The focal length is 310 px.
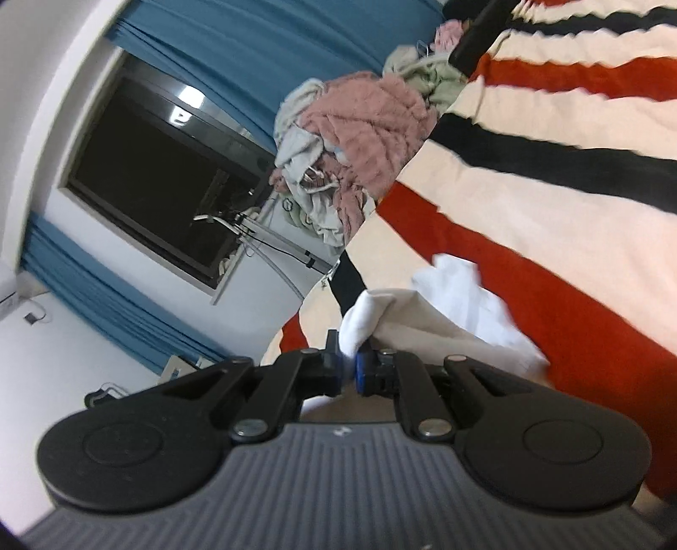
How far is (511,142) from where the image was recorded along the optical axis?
0.441 metres

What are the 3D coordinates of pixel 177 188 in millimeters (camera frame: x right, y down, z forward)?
(-1039, -460, 1732)

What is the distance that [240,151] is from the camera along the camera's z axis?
1745mm

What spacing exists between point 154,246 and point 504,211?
2012 millimetres

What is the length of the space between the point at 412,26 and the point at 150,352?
2.652 metres

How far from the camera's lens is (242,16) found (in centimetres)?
129.3

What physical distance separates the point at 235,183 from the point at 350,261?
138.8 centimetres

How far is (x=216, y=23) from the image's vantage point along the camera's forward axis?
1279mm

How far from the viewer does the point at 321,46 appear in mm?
1450

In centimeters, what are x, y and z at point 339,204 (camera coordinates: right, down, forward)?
(-2.2, -24.2, 130.6)

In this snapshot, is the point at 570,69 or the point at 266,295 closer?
the point at 570,69

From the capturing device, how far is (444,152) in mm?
587

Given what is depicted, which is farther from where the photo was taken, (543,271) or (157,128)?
(157,128)

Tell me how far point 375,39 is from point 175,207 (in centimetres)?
157.6

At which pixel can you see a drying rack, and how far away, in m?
[254,229], 1.451 m

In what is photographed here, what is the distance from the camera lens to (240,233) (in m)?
1.525

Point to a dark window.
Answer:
(161,182)

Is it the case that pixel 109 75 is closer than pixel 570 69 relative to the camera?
No

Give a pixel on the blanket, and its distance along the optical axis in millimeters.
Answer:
(550,212), 312 millimeters

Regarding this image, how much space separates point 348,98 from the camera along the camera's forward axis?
1135mm
